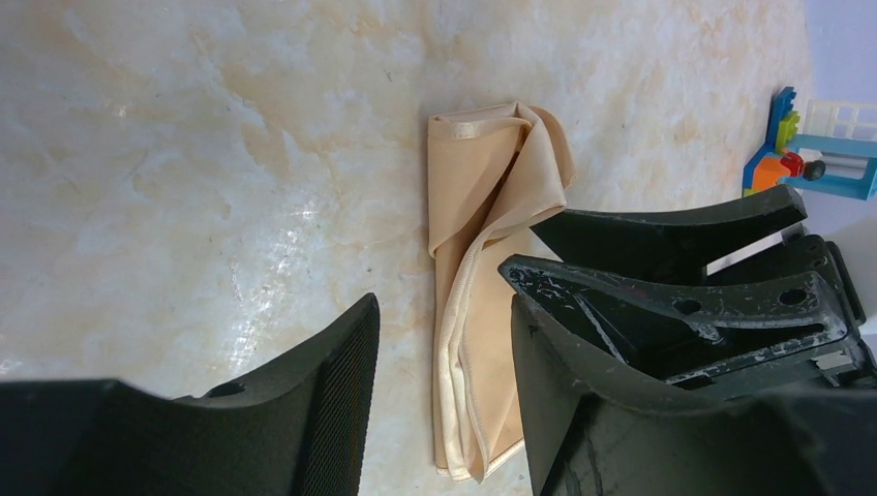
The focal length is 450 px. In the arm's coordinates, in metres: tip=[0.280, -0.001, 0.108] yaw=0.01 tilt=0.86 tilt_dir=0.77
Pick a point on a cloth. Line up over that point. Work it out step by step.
Cloth: at (497, 149)
Going straight down, the gripper lands at: (320, 241)
Error right in the picture ≈ 0.091 m
Error up in the picture ≈ 0.040 m
Picture right, in the arm's axes = (cos(yaw), sin(yaw)) = (cos(0.01), sin(0.01)) = (1.000, 0.010)
Picture up, in the arm's axes = (-sin(yaw), cos(yaw)) = (-0.010, 1.000)
Move = error right * picture right + error up * picture up = 0.091 * (1.000, 0.010) + 0.040 * (-0.010, 1.000) = (0.091, 0.041) m
Goal = tip + move = (0.280, -0.001) + (0.091, 0.041) = (0.371, 0.040) m
Length of the move = sqrt(0.091^2 + 0.041^2) = 0.100 m
Lined up already (within 0.02 m)? 0.100 >= 0.02, so no
